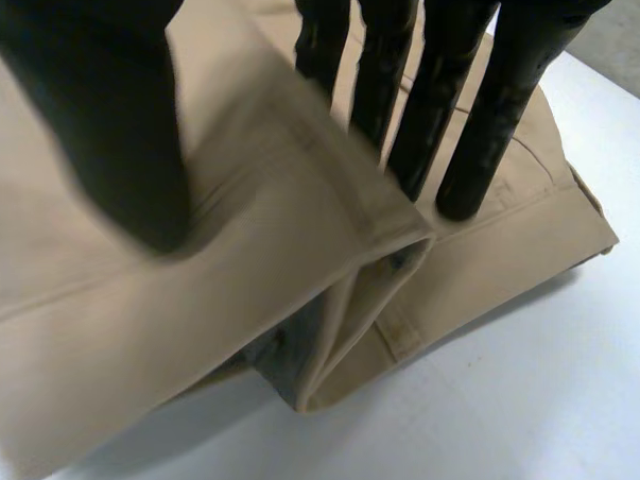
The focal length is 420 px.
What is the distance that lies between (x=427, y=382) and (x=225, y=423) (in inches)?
3.35

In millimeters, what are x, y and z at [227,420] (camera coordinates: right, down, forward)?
(-34, 66, 154)

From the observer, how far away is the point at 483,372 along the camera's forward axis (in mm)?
190

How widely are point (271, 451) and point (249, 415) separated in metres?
0.01

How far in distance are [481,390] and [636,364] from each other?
0.10 m

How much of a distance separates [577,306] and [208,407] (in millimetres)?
202

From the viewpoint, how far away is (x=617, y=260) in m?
0.28

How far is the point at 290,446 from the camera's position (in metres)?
0.15

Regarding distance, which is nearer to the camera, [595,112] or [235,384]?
[235,384]

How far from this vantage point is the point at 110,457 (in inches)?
5.49

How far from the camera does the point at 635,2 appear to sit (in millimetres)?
501

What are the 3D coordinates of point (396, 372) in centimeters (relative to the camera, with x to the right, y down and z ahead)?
(3.3, 5.6, 17.9)

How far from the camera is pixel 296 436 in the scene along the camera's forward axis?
0.512 feet

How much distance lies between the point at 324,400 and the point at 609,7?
62.4 cm

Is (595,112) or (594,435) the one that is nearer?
(594,435)

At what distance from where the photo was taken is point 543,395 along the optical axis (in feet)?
0.63

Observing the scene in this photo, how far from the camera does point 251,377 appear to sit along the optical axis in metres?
0.16

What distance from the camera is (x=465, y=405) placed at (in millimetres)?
179

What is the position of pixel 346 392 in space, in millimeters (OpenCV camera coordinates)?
(11, 61, 169)

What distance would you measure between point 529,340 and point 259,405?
137 mm

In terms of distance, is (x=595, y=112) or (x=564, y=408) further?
(x=595, y=112)
